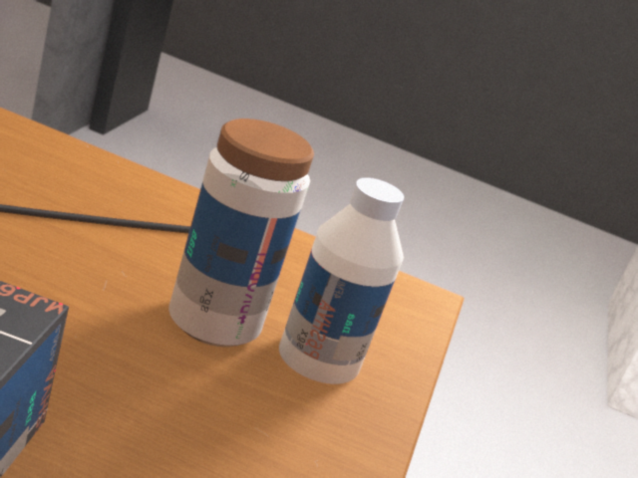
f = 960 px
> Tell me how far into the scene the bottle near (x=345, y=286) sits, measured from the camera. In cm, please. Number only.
57.8
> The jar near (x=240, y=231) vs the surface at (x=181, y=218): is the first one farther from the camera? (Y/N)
N
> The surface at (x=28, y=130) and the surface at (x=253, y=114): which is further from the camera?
surface at (x=253, y=114)
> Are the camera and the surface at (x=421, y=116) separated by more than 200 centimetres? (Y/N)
Y
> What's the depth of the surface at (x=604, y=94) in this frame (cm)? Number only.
277.1
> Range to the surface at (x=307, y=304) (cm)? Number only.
59.5
